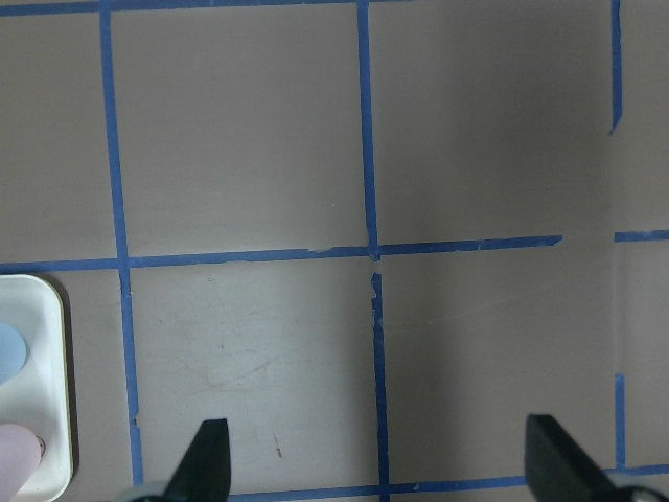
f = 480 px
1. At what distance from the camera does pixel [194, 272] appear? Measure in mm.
Approximately 466 mm.
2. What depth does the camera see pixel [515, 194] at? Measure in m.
The depth is 0.47 m.
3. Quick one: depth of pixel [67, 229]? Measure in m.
The depth is 0.46 m.
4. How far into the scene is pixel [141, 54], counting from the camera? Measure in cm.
The camera is 45 cm from pixel [141, 54].
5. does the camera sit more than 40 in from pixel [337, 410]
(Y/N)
N
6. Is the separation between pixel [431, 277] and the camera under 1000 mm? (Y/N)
Y
